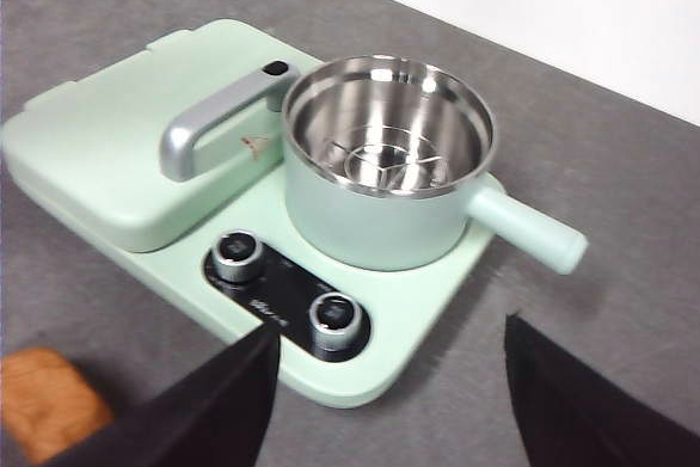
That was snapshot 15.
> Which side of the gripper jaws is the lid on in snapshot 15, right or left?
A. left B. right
A
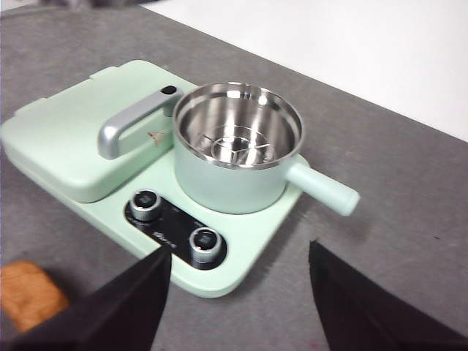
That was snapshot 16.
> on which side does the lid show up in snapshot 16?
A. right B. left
B
